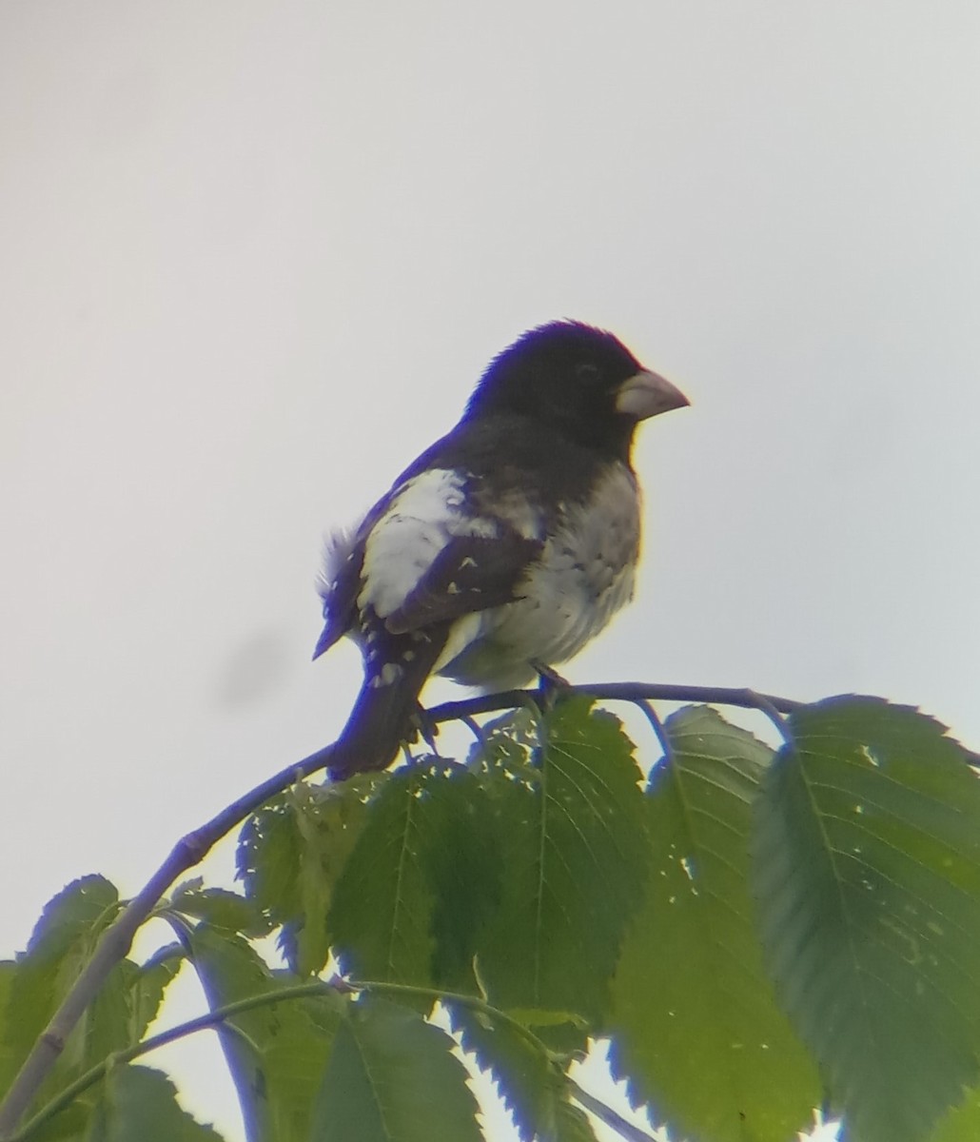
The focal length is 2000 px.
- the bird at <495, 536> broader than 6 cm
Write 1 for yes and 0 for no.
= 1
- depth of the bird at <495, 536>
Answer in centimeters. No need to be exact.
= 59
